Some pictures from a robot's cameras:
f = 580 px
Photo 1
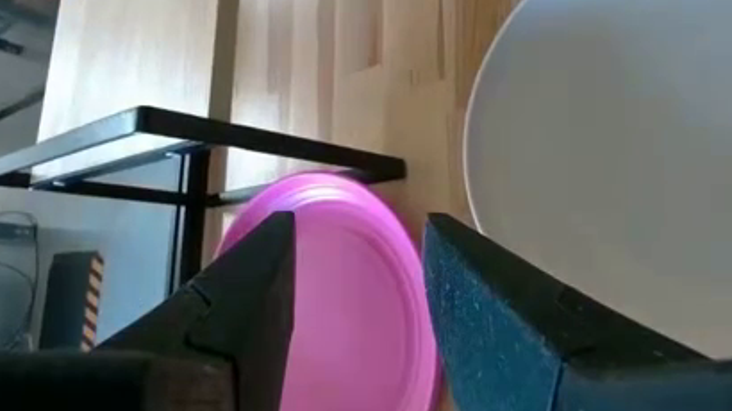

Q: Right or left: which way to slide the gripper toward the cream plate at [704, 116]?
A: Easy: right.
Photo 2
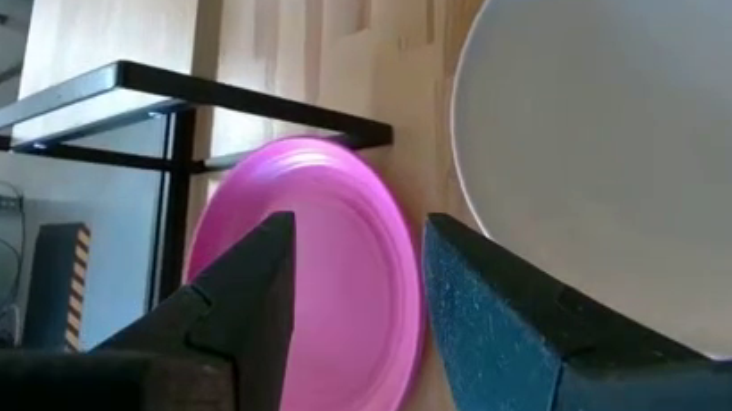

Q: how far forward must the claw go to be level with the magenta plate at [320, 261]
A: Still 22.0 cm.
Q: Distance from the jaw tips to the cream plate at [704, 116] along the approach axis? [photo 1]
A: The cream plate at [704, 116] is 13.9 cm ahead.
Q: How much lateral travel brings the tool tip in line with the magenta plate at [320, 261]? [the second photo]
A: Maybe 0.7 cm to the left.
